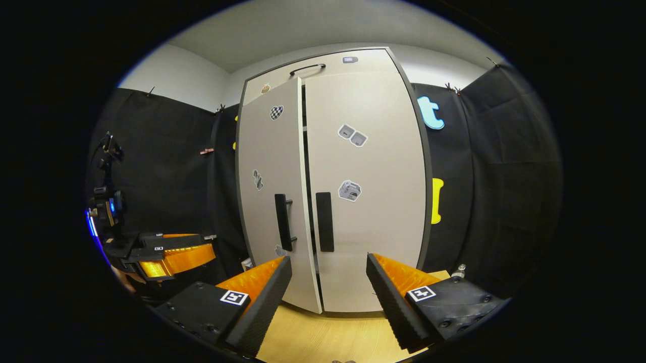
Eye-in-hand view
depth at the shoe cabinet at x=333, y=181: 12.9 inches
depth at the surface at x=338, y=159: 12.8 inches
depth at the surface at x=450, y=164: 30.0 inches
depth at the surface at x=223, y=228: 42.8 inches
depth at the surface at x=225, y=150: 43.2 inches
depth at the surface at x=412, y=180: 11.9 inches
point-to-point distance the shoe cabinet at x=333, y=181–the surface at x=444, y=274: 36.1 inches
